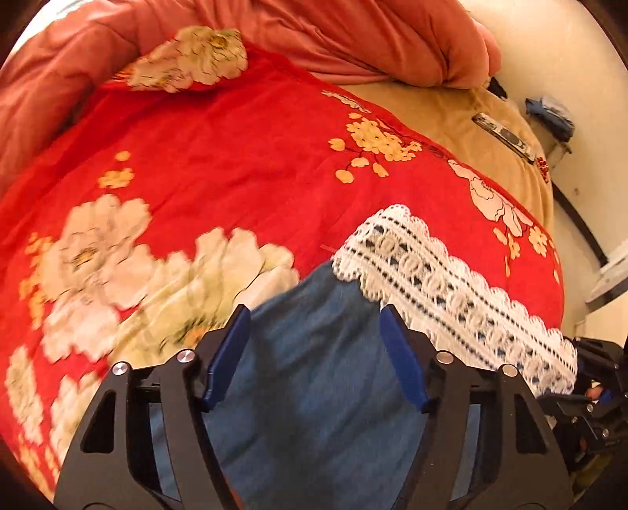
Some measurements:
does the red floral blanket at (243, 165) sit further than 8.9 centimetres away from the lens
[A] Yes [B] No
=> A
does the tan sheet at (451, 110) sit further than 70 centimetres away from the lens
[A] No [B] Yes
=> A
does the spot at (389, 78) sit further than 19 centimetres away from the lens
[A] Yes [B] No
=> A
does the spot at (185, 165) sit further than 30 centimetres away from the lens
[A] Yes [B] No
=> B
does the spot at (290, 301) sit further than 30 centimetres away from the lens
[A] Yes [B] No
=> B
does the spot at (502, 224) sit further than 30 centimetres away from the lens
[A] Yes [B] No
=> B
